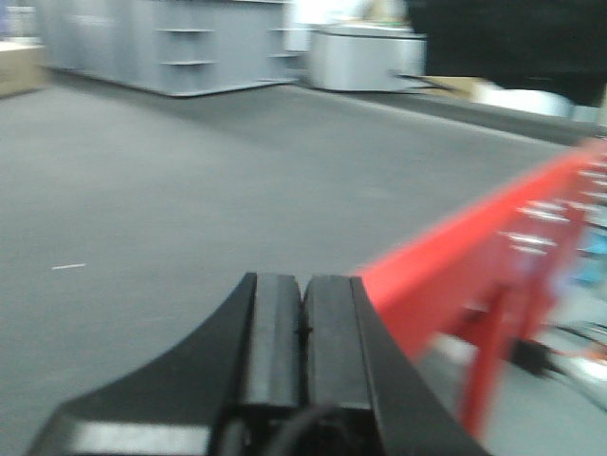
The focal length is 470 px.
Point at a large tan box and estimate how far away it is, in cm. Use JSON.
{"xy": [22, 71], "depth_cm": 94.7}
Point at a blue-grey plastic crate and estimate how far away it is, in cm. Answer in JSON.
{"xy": [177, 47], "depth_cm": 94.4}
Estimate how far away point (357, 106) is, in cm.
103.9
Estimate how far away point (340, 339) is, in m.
0.088
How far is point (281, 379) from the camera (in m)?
0.080
